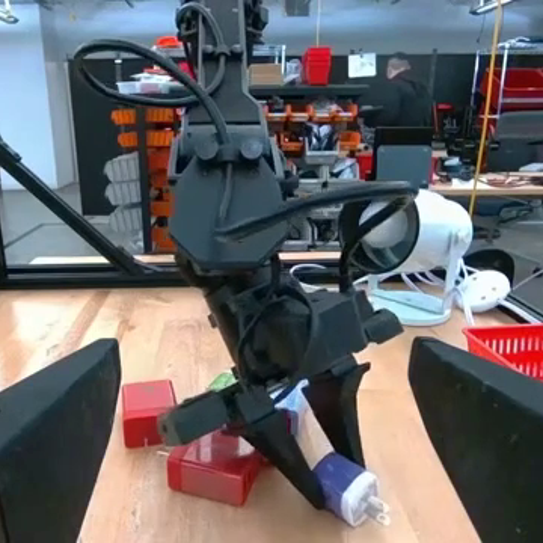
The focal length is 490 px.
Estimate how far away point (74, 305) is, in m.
0.675
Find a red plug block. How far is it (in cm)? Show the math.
Pixel: (148, 400)
Edges: (147, 382), (150, 444)
Span in pixels = √((150 - 147)² + (444 - 382)²) = 62 px
Actual span ≈ 5.3 cm
Depth = focal length × actual span / span in pixels = 490 × 5.3 / 62 = 41.9 cm
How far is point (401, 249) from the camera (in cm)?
55.0
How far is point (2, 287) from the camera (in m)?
0.744
